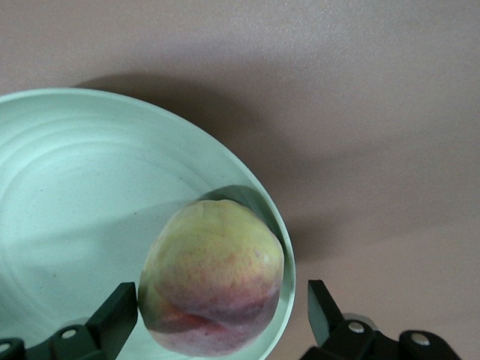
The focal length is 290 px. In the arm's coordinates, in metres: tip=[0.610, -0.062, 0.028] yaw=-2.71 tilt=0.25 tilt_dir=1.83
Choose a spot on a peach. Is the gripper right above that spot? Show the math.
Peach: pixel (212, 277)
Going straight down, the gripper lands at: (222, 286)
Error right in the picture ≈ 0.000 m
Error up in the picture ≈ 0.031 m
Picture right, in the arm's axes = (cos(yaw), sin(yaw)) = (cos(-2.71), sin(-2.71)) = (-0.908, -0.418)
Picture up, in the arm's axes = (-sin(yaw), cos(yaw)) = (0.418, -0.908)
Move = error right × picture right + error up × picture up = 0.000 × (-0.908, -0.418) + 0.031 × (0.418, -0.908) = (0.013, -0.028) m
New position = tip + move = (0.610, -0.062) + (0.013, -0.028) = (0.623, -0.090) m
Length of the move = √(0.013² + (-0.028)²) = 0.031 m
Lined up (within 0.02 m)? 0.031 ≥ 0.02, so no
